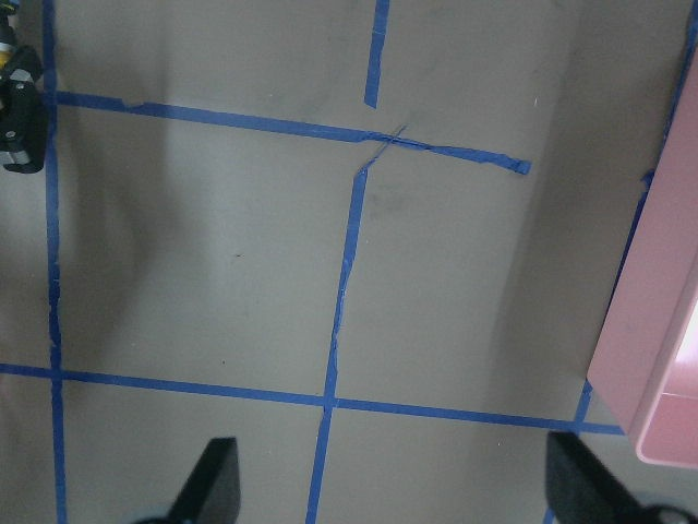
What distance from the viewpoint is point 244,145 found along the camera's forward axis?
1.310 feet

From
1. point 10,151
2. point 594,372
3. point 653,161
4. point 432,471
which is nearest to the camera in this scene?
point 10,151

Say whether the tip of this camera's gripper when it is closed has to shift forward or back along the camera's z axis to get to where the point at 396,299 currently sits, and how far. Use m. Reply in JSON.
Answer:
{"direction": "forward", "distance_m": 0.275}

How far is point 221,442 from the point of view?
0.142m

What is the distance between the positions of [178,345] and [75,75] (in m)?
0.229

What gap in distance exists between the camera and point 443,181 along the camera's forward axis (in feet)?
1.347

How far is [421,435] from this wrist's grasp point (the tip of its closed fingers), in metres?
0.330

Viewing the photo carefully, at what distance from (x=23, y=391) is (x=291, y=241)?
0.908 ft

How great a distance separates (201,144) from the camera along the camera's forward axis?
15.67 inches

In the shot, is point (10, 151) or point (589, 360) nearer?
point (10, 151)

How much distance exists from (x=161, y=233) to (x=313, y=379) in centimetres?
18.1

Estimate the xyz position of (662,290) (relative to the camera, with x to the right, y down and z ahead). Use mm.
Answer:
(230, 20, 372)

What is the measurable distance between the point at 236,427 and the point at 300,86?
30.2 centimetres

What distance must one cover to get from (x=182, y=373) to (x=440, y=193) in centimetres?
27.2

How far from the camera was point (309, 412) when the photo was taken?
18.15 inches

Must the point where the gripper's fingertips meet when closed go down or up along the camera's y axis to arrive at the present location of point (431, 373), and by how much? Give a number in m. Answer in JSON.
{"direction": "down", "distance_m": 0.041}

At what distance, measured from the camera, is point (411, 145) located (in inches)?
15.86

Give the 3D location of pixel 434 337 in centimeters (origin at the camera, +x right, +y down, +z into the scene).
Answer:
(7.4, 6.5, 44.5)

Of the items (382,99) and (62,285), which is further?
(62,285)

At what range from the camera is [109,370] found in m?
0.445

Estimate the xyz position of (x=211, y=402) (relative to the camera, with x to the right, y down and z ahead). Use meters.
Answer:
(-0.125, 0.125, 0.456)

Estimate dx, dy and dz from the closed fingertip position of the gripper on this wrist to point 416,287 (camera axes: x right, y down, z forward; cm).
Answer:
(4.4, -3.7, 27.3)

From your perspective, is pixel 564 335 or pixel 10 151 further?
pixel 564 335

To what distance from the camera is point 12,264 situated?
41.8cm

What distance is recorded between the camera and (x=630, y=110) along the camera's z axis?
0.400m

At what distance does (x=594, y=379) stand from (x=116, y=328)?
0.418m

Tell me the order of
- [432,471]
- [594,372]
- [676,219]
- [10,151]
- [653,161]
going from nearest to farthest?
1. [10,151]
2. [676,219]
3. [653,161]
4. [594,372]
5. [432,471]
